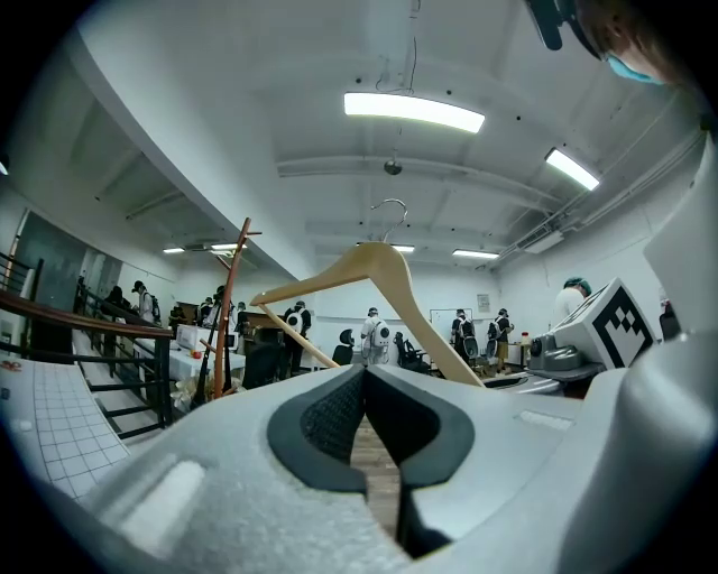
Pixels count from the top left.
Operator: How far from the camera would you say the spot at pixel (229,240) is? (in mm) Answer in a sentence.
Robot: The spot at pixel (229,240) sits 3876 mm from the camera.
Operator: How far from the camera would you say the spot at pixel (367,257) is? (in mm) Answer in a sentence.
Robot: The spot at pixel (367,257) sits 185 mm from the camera.
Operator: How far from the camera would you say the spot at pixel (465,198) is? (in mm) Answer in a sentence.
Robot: The spot at pixel (465,198) sits 2537 mm from the camera.
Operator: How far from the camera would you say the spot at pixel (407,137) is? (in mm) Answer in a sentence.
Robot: The spot at pixel (407,137) sits 1745 mm from the camera.
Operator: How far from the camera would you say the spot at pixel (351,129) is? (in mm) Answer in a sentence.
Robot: The spot at pixel (351,129) sits 1713 mm from the camera.
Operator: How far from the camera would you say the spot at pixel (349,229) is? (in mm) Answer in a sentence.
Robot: The spot at pixel (349,229) sits 3616 mm from the camera.
